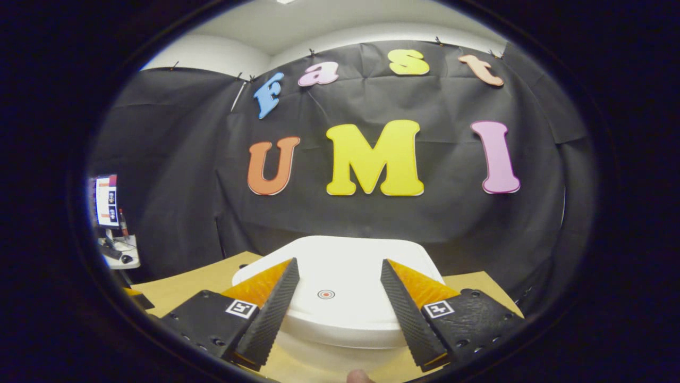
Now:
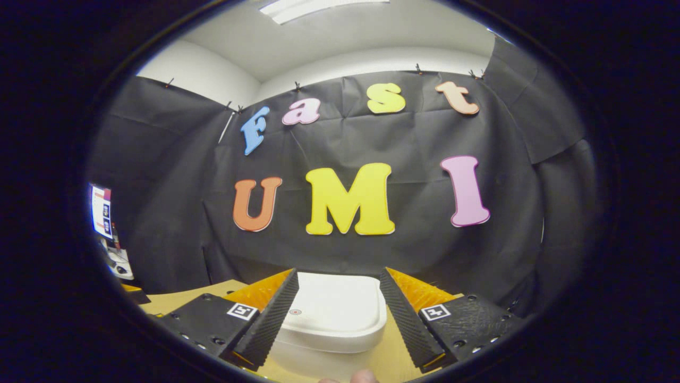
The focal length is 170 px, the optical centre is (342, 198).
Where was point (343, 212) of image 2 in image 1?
[368, 170]
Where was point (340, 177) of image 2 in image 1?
[364, 133]
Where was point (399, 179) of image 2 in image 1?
[427, 138]
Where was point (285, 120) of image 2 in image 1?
[301, 82]
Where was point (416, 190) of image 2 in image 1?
[446, 150]
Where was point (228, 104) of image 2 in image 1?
[239, 75]
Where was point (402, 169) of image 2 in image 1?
[431, 128]
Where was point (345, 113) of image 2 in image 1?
[366, 74]
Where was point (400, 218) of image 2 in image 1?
[429, 179]
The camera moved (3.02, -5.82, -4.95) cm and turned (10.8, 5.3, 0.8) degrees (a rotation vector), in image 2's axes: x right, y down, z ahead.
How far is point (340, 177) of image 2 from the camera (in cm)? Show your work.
In image 1: (364, 133)
Lens distortion: too large to triangulate
Estimated depth ≈ 67.7 cm
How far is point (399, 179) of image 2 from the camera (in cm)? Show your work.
In image 1: (427, 138)
Lens distortion: too large to triangulate
Estimated depth ≈ 60.8 cm
